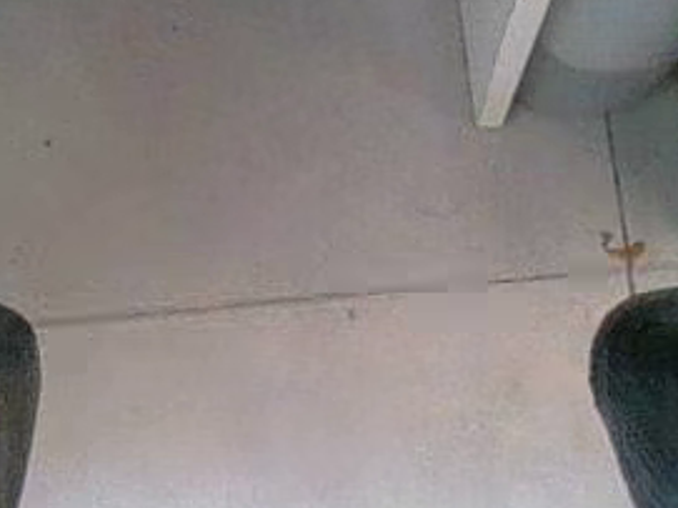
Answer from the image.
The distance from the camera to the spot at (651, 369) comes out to 4 inches.
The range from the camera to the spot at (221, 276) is 26 inches.
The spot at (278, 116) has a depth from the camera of 27 inches.
